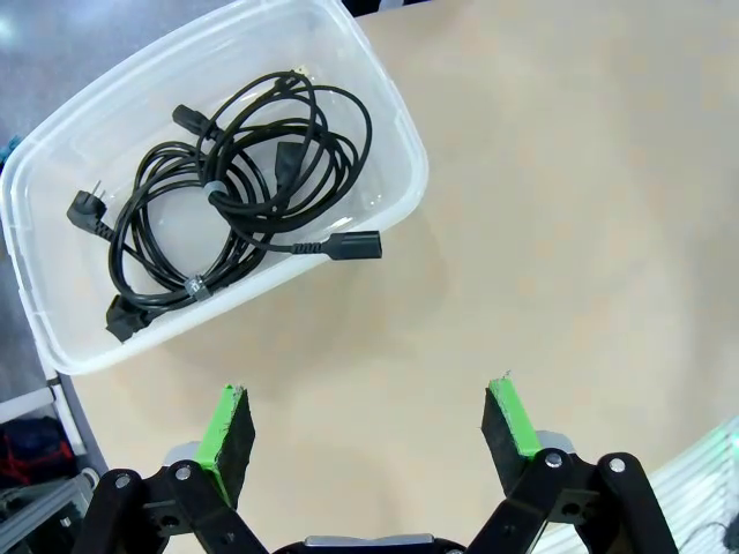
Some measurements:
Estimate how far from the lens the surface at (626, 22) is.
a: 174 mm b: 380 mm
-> b
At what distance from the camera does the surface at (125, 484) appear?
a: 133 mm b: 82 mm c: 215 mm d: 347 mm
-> b
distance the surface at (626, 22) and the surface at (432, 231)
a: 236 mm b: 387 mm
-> b
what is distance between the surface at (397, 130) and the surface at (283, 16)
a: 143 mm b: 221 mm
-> a
